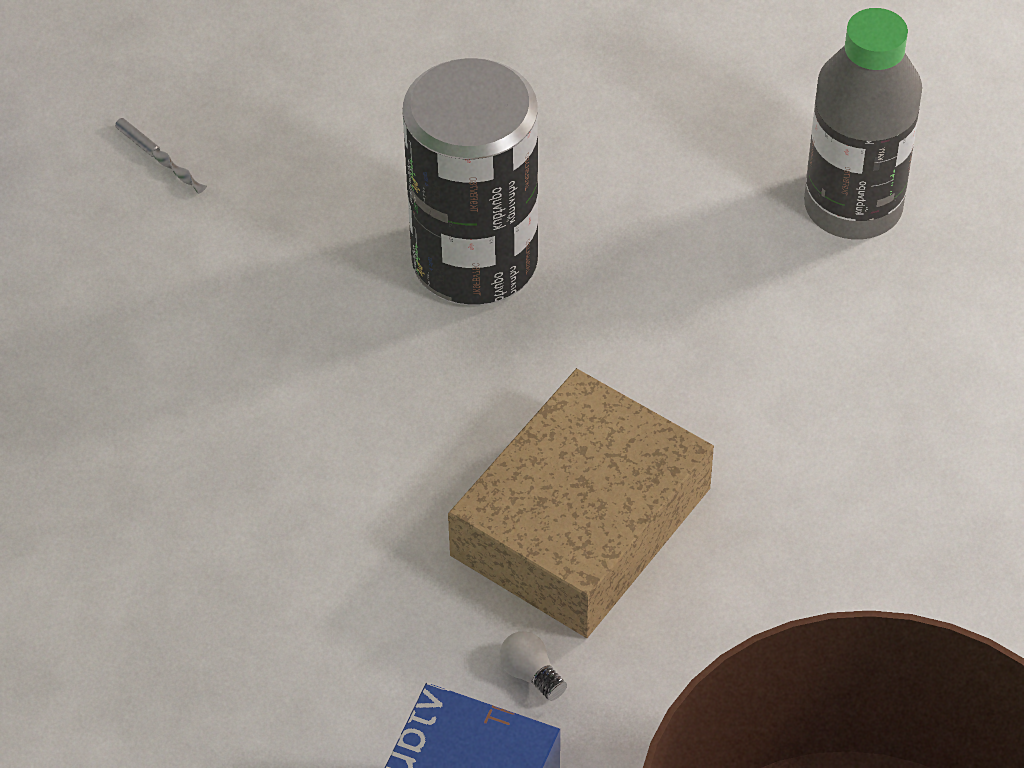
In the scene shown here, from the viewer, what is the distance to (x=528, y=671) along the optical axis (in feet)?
4.171

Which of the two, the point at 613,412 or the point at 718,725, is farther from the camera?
the point at 613,412

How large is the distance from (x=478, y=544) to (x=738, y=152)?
0.303 m

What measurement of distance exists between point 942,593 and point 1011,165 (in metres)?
0.278

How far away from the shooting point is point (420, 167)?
1.347 metres

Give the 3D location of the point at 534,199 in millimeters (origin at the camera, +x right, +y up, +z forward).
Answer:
(11, 93, 1383)

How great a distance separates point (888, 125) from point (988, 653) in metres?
0.322

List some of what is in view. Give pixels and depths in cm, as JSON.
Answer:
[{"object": "box", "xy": [580, 502], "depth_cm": 130.1}, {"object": "bottle", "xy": [863, 129], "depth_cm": 137.7}]

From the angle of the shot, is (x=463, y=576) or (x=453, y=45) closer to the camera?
(x=463, y=576)

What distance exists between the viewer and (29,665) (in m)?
1.294

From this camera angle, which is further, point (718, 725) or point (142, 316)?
point (142, 316)

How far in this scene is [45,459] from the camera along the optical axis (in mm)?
1365

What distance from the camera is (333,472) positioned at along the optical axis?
4.458 feet

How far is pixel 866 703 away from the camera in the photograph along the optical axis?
122.5 centimetres

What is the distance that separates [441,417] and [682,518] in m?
0.135

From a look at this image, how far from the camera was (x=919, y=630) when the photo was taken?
1174 mm

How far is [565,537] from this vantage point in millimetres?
1289

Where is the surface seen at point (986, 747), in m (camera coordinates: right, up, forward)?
(0.209, -0.160, 1.215)
